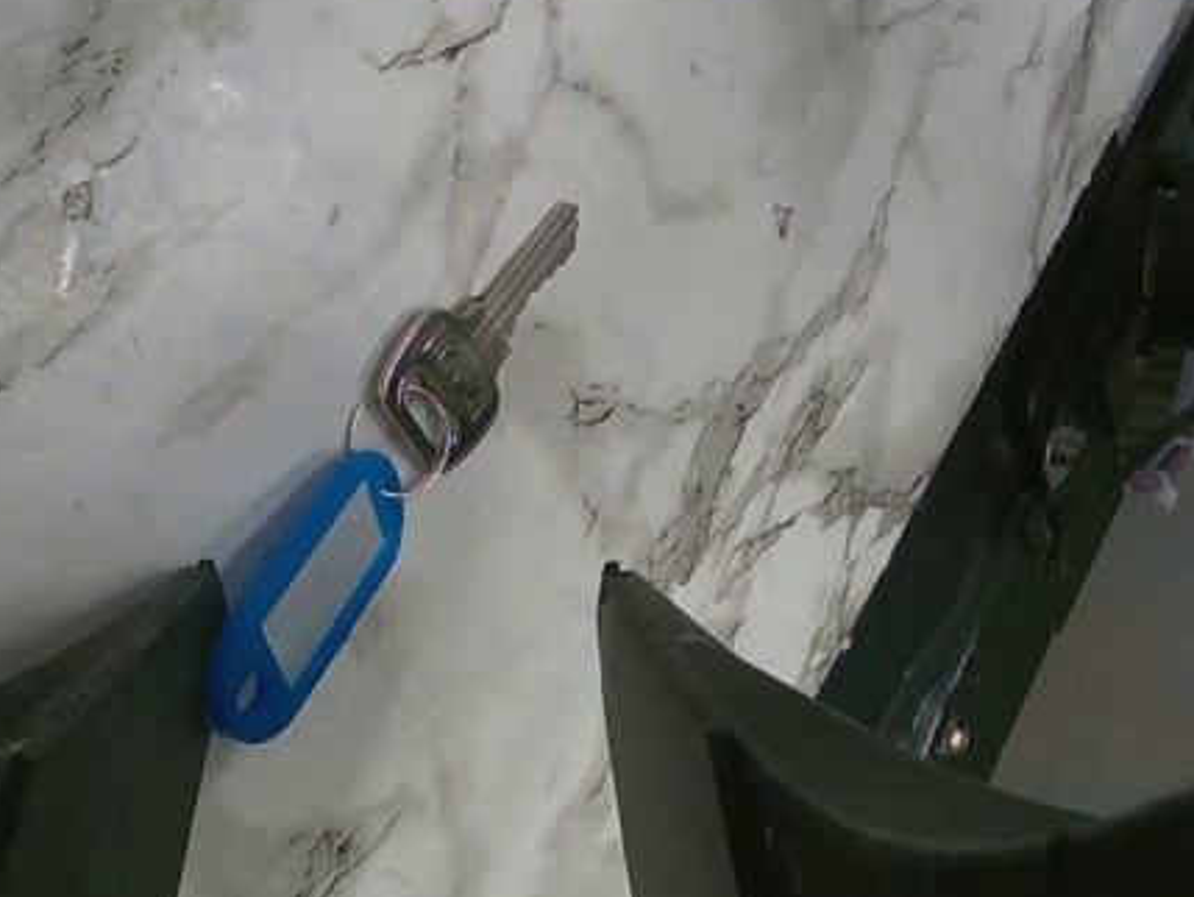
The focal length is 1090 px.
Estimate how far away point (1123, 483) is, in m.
0.406
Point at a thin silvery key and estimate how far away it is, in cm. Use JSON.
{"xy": [449, 352], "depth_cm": 17.6}
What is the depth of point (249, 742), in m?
0.159
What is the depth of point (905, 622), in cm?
30.8
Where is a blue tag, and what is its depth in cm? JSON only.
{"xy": [299, 608], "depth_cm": 16.2}
